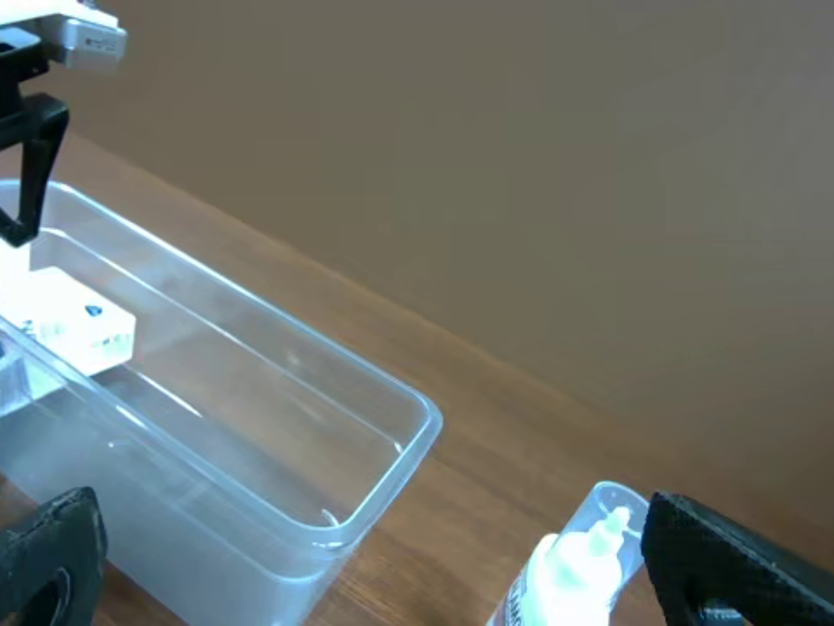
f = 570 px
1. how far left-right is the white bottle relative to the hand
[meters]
right: 0.077 m
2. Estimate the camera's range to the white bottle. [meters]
about 0.220 m
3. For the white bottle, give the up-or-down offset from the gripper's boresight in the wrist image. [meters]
down: 0.110 m
